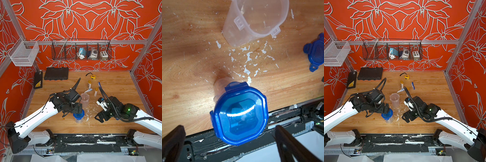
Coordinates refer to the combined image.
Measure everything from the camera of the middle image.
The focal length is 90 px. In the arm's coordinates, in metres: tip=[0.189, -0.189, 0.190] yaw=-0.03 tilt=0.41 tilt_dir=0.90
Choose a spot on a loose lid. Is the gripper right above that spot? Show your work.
Loose lid: at (316, 52)
Spot straight below the gripper: (214, 89)
Gap right in the picture ≈ 0.362 m
Gap up in the picture ≈ 0.104 m
Picture right, in the arm's axes = (cos(yaw), sin(yaw)) = (cos(-0.03), sin(-0.03)) = (1.000, -0.030)
Picture up, in the arm's axes = (-sin(yaw), cos(yaw)) = (0.030, 1.000)
Move = gap right × picture right + gap up × picture up = 0.362 × (1.000, -0.030) + 0.104 × (0.030, 1.000) = (0.365, 0.093) m
Goal = tip + move = (0.189, -0.189) + (0.365, 0.093) = (0.554, -0.096) m
Distance to move = √(0.365² + 0.093²) = 0.377 m
Lined up (within 0.02 m)? 0.377 ≥ 0.02, so no
